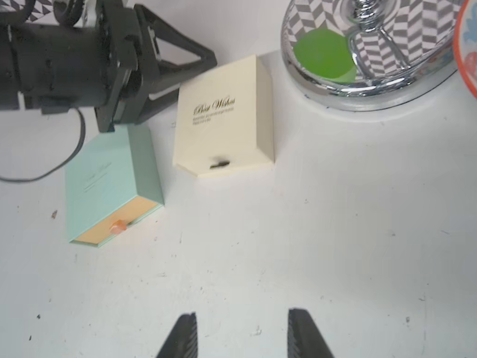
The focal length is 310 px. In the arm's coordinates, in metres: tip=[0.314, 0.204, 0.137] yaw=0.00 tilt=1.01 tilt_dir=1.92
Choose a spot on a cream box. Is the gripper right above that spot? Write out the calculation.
Cream box: at (224, 119)
Going straight down, the gripper lands at: (311, 313)
Offset right in the picture ~ -0.048 m
Offset up in the picture ~ 0.132 m
Picture right, in the arm's axes = (cos(yaw), sin(yaw)) = (cos(0.00), sin(0.00)) = (1.000, 0.000)
Picture up, in the arm's axes = (-sin(yaw), cos(yaw)) = (0.000, 1.000)
Move = offset right * picture right + offset up * picture up = -0.048 * (1.000, 0.000) + 0.132 * (0.000, 1.000) = (-0.048, 0.132) m
Target = tip + move = (0.314, 0.204) + (-0.048, 0.132) = (0.266, 0.336) m
Length of the move = sqrt((-0.048)**2 + 0.132**2) = 0.140 m
Lined up (within 0.02 m)? 0.140 >= 0.02, so no
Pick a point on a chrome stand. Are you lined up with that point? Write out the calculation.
Chrome stand: at (399, 66)
Going straight down, the gripper lands at: (311, 313)
Offset right in the picture ~ 0.079 m
Offset up in the picture ~ 0.136 m
Picture right, in the arm's axes = (cos(yaw), sin(yaw)) = (cos(0.00), sin(0.00)) = (1.000, 0.000)
Picture up, in the arm's axes = (-sin(yaw), cos(yaw)) = (0.000, 1.000)
Move = offset right * picture right + offset up * picture up = 0.079 * (1.000, 0.000) + 0.136 * (0.000, 1.000) = (0.079, 0.136) m
Target = tip + move = (0.314, 0.204) + (0.079, 0.136) = (0.393, 0.340) m
Length of the move = sqrt(0.079**2 + 0.136**2) = 0.157 m
Lined up (within 0.02 m)? 0.157 >= 0.02, so no
